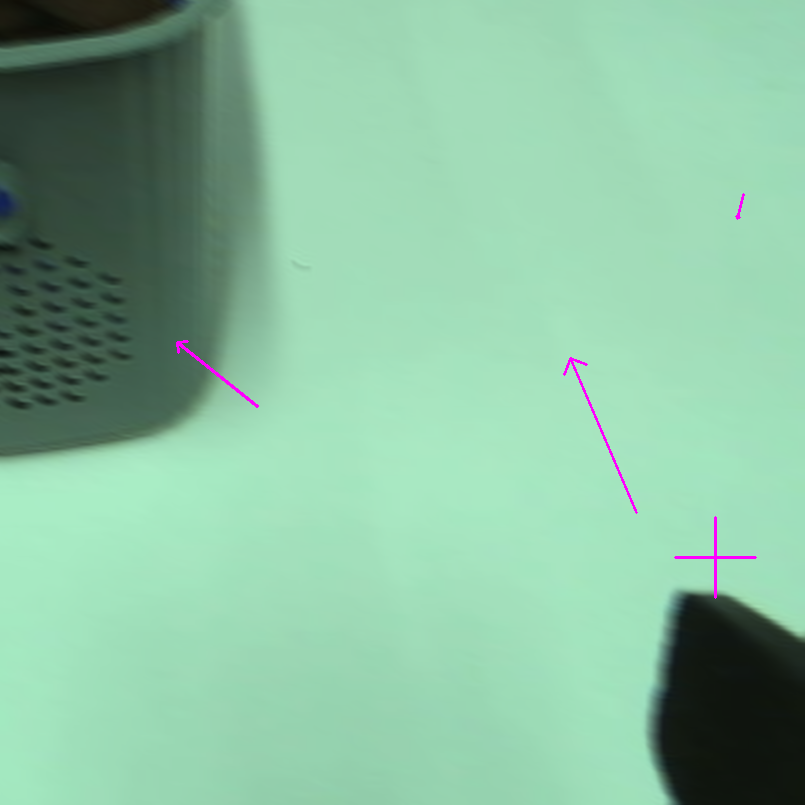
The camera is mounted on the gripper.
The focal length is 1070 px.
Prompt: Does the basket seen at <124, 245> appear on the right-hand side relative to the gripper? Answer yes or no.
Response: no

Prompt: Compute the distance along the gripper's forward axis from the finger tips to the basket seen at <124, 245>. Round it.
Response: 26 cm or so.

